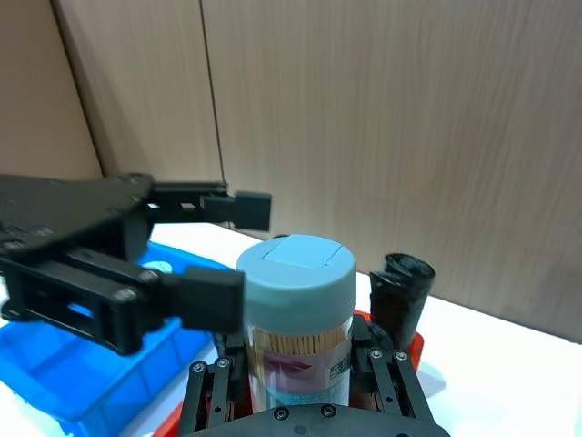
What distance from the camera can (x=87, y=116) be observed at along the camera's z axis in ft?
2.746

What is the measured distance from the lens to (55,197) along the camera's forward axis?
142mm

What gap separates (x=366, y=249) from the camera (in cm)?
56.6

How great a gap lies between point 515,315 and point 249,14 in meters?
0.555

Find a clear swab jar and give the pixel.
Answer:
[296, 278]

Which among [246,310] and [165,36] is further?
[165,36]

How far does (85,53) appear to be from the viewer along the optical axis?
0.742 m

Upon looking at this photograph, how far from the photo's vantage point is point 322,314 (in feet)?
0.393

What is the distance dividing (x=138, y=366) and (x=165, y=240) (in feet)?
1.218

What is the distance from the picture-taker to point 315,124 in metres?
0.522

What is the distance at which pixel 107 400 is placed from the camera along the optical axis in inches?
12.96

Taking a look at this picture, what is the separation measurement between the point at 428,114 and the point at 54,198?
1.338ft

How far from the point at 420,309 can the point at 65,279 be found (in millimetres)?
296

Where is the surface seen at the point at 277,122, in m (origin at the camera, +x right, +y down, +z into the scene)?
(-0.019, -0.150, 0.557)

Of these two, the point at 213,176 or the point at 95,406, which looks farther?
the point at 213,176

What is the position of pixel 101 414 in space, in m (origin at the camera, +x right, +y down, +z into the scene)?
(-0.175, 0.182, 0.330)

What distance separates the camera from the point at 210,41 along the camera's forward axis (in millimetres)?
562

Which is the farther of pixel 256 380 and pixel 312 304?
pixel 256 380
